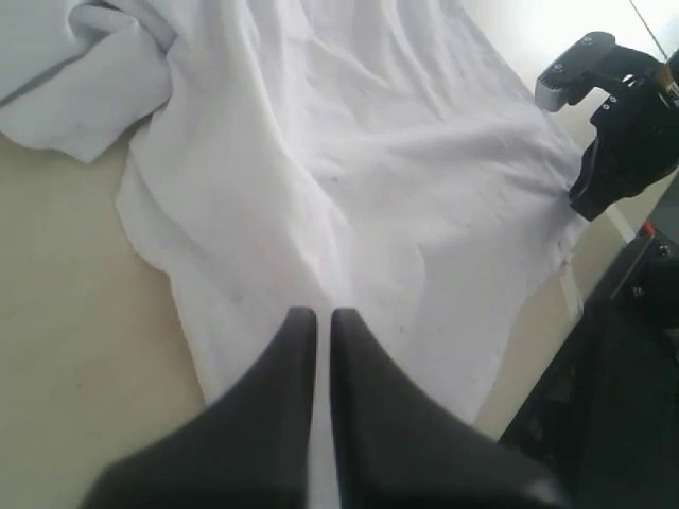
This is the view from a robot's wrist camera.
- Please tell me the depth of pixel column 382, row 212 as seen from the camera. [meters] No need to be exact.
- 0.36 meters
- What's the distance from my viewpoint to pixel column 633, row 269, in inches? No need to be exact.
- 19 inches
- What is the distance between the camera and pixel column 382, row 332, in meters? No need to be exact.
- 0.33 meters
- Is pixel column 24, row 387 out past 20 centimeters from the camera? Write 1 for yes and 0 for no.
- 1
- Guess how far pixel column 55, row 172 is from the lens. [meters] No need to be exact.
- 0.28 meters
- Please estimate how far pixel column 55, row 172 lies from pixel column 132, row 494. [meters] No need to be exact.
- 0.28 meters
